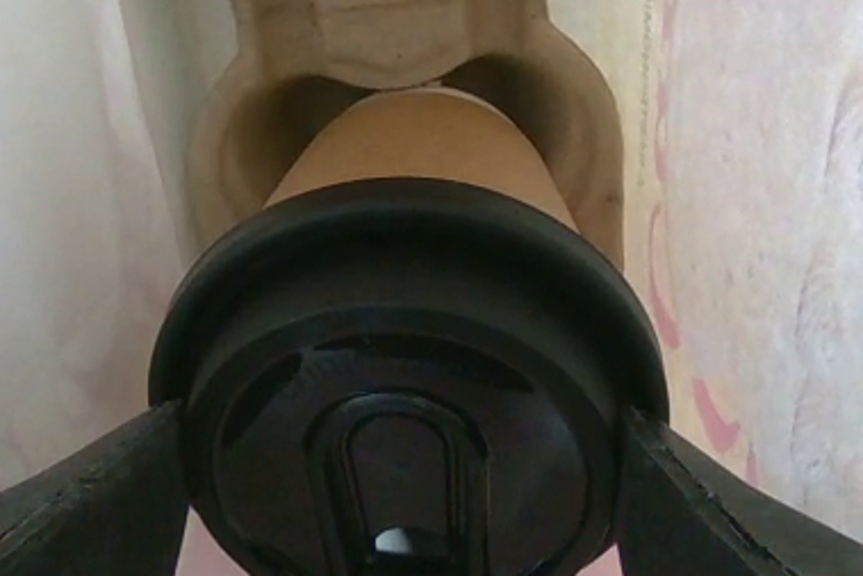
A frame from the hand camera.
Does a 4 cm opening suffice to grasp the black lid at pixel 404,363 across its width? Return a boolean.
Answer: false
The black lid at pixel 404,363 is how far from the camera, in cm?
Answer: Roughly 12.7 cm from the viewpoint.
